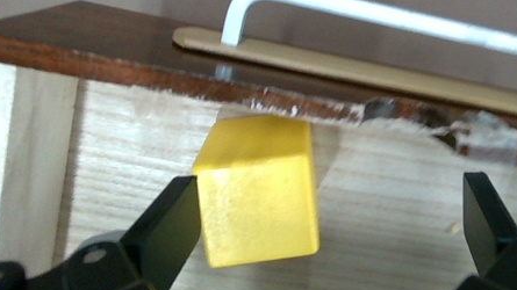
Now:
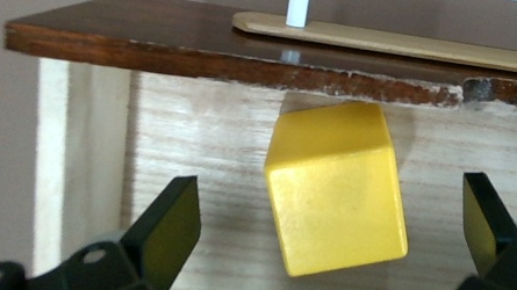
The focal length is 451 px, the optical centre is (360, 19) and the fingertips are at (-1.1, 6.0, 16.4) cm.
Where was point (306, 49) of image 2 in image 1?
[236, 65]
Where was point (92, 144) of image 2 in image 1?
[35, 140]
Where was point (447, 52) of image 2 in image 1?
[362, 74]
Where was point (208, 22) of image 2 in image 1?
[150, 36]
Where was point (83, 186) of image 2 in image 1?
[23, 178]
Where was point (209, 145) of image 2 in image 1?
[149, 146]
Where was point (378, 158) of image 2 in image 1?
[294, 164]
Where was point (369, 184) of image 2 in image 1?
[285, 187]
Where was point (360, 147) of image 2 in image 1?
[279, 154]
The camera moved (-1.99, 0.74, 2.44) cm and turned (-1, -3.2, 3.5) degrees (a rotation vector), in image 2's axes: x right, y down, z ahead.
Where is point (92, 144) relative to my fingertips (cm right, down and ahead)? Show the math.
In image 1: (35, 140)
Lens distortion: small, but the parallax is too slight for a reliable depth
Depth ≈ 17.4 cm
Right of the camera ≈ -10.5 cm
Down from the camera ≈ 4.9 cm
From the fingertips = (right, down, depth) − fingertips = (-10.5, 4.9, 17.4) − (-1.1, 6.0, 16.4) = (-9.4, -1.1, 1.0) cm
Between the fingers? no
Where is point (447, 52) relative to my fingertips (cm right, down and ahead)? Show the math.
In image 1: (362, 74)
Lens distortion: small
Corrected for the turn = (362, 74) rotated by (1, 3.2, -3.5) degrees = (390, 65)
Disparity in x = 390 − 447 = -57 px
Pixels from centre = 390 − 360 = 30 px
Depth = (focal length × move right − pixels from centre × move ahead) ÷ disparity = (451 × (-1.99) − 30 × 2.44) ÷ (-57) = (-897.49 − 73.2) ÷ (-57) = -970.69 ÷ (-57) = 17.0 cm
Right of the camera = (x − centre x) × depth ÷ focal length = (447 − 360) × 17.0 ÷ 451 = 3.3 cm
Down from the camera = (y − centre y) × depth ÷ focal length = (52 − 19) × 17.0 ÷ 451 = 1.2 cm
From the fingertips = (right, down, depth) − fingertips = (3.3, 1.2, 17.0) − (-1.1, 6.0, 16.4) = (4.4, -4.8, 0.6) cm
Between the fingers? no
